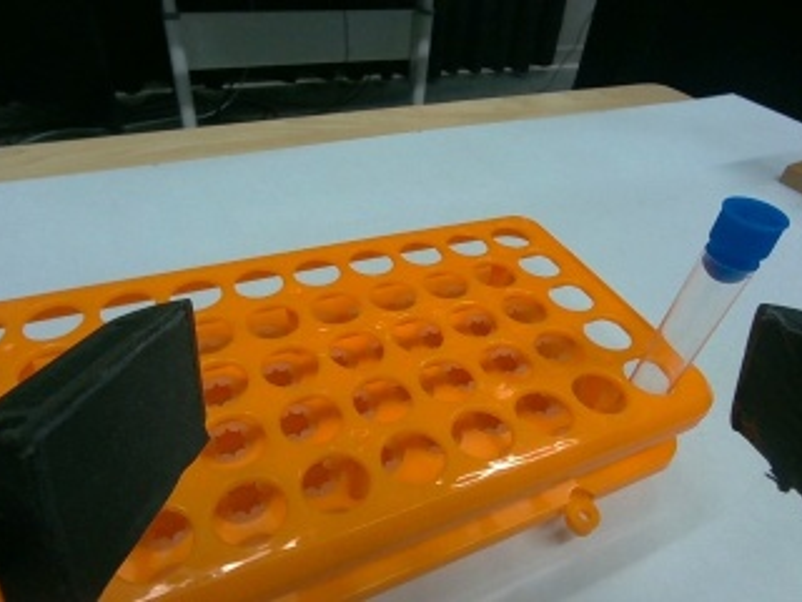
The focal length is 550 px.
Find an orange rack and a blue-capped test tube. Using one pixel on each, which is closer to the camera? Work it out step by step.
Orange rack: pixel (429, 417), depth: about 16.5 cm
Blue-capped test tube: pixel (750, 227), depth: about 13.8 cm
Compare the depths: 13.8 < 16.5
Closer: blue-capped test tube
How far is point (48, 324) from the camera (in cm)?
19.0
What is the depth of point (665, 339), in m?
0.172
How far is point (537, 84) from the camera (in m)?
2.424
